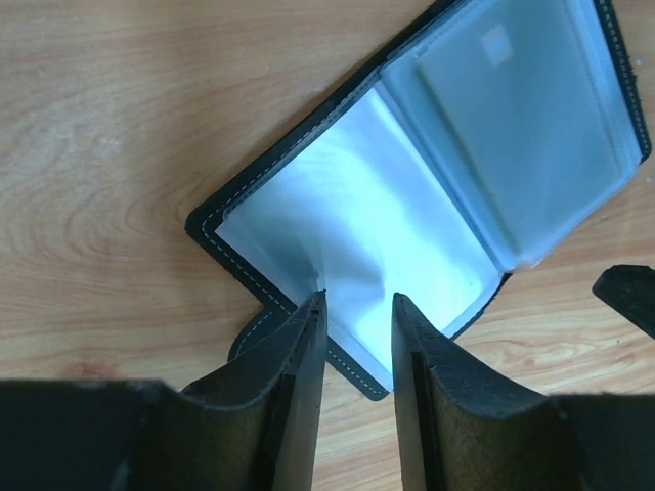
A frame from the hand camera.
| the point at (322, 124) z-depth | 13.2 centimeters |
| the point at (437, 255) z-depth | 15.9 centimeters |
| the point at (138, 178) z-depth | 13.0 centimeters |
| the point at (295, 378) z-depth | 7.9 centimeters |
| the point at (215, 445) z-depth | 4.6 centimeters |
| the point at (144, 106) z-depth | 12.4 centimeters |
